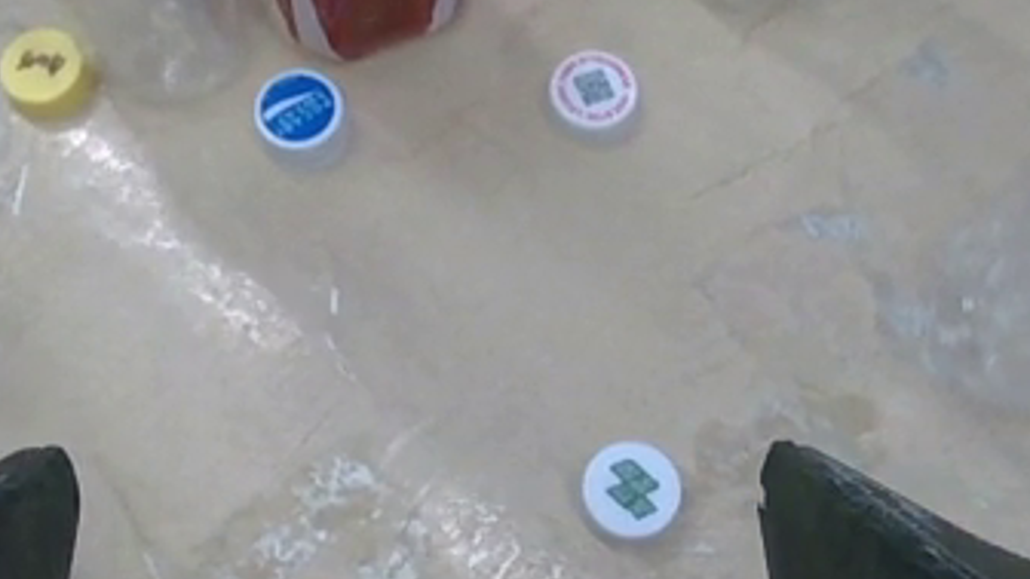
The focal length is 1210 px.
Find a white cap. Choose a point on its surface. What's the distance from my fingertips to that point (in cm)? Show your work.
Where the fingertips would meet: pixel (414, 476), depth ≈ 14.9 cm
White cap: pixel (629, 488), depth ≈ 35.3 cm
Forward = object depth − fingertip depth = 35.3 − 14.9 = 20.4 cm
Right of the fingertips ≈ 6.1 cm
Down from the fingertips ≈ 2.8 cm
Distance = √(forward² + right² + down²) = √(20.4² + 6.1² + 2.8²) = 21.5 cm
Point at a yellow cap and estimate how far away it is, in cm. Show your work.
Location: (44, 68)
Opposite edges: (13, 42), (78, 107)
Span in pixels = √((78 − 13)² + (107 − 42)²) = 92 px
Actual span ≈ 3.2 cm
Depth = focal length × actual span / span in pixels = 1210 × 3.2 / 92 = 42.1 cm
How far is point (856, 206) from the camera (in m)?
0.391
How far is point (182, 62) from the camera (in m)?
0.386
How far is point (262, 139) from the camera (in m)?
0.394
